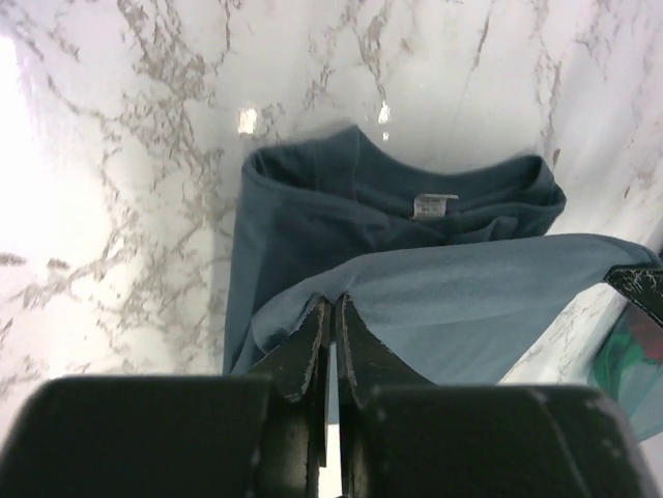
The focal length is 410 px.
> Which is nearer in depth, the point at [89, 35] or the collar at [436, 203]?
the point at [89, 35]
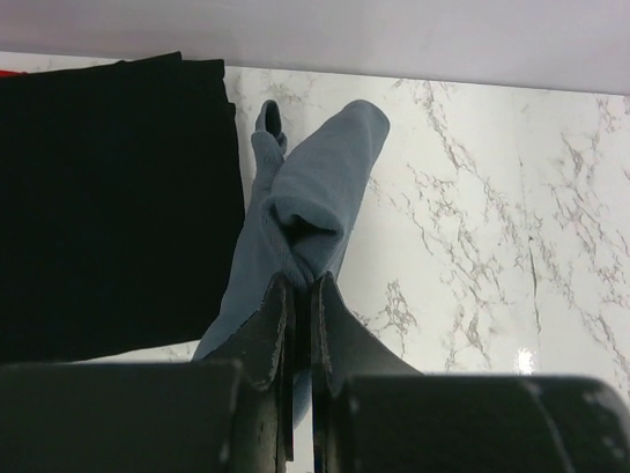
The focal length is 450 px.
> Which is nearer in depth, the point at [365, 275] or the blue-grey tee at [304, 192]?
the blue-grey tee at [304, 192]
